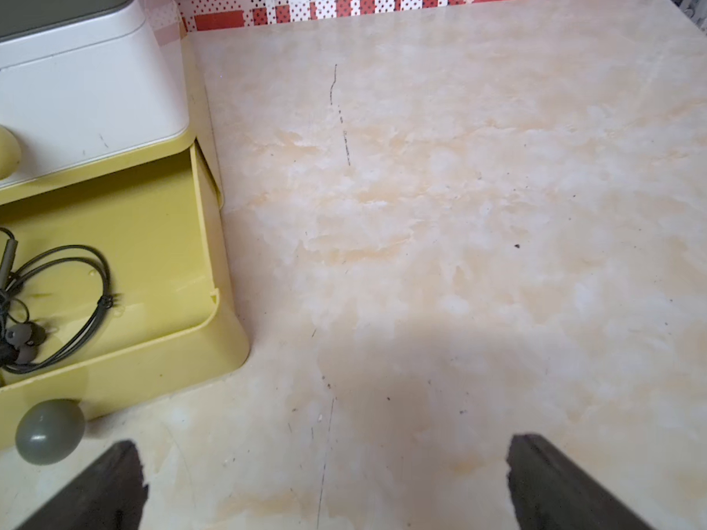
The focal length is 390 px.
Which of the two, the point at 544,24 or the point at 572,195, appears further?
the point at 544,24

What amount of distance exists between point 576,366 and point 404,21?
39.3cm

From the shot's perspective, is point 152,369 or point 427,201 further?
point 427,201

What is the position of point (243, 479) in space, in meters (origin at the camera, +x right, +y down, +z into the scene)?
(-0.058, 0.104, 0.205)

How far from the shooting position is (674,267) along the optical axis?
26.3 cm

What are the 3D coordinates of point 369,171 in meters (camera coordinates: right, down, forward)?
(0.012, -0.072, 0.320)

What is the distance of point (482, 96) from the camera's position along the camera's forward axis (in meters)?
0.365

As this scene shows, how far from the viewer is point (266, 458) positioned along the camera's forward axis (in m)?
0.210

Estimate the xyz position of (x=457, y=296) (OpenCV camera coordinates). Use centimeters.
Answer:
(6.5, 1.8, 25.7)

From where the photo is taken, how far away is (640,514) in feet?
0.639

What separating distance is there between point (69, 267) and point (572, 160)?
1.282 feet

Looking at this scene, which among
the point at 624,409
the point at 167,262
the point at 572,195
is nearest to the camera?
the point at 624,409

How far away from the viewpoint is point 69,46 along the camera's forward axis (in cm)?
17.9

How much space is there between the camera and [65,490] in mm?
75

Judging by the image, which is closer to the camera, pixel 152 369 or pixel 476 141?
pixel 152 369

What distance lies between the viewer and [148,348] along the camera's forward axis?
0.598 ft

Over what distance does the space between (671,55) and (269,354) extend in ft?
1.457

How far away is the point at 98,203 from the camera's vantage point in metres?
0.303

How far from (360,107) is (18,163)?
0.881 feet

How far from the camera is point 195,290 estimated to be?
0.259 meters

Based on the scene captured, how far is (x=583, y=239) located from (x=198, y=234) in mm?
271

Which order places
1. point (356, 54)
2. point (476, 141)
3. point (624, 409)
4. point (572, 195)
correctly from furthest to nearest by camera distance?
point (356, 54), point (476, 141), point (572, 195), point (624, 409)

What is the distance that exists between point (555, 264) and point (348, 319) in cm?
14.0
